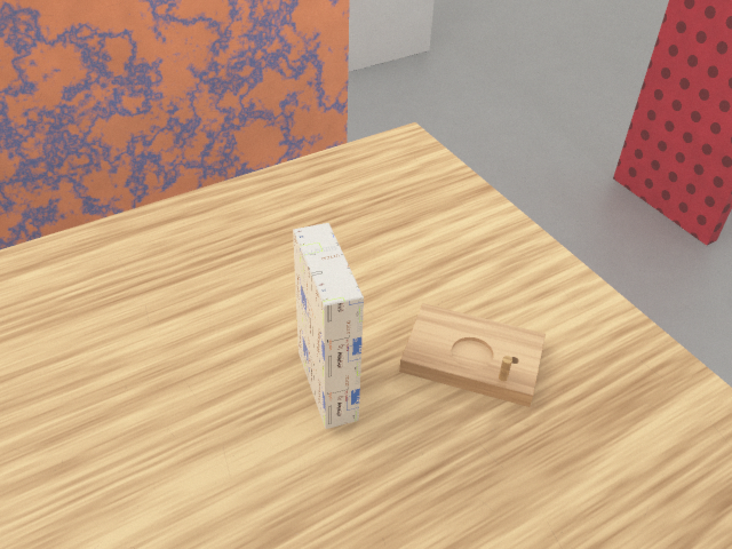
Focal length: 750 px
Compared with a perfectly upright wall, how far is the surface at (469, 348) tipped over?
approx. 90°

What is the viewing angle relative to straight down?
approx. 47°

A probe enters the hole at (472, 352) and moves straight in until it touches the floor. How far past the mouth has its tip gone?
approx. 0.4 cm

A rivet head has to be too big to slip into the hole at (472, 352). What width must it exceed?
approx. 3.5 cm

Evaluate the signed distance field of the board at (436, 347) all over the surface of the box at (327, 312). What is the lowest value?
approx. 4.7 cm

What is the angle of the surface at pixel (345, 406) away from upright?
approx. 0°

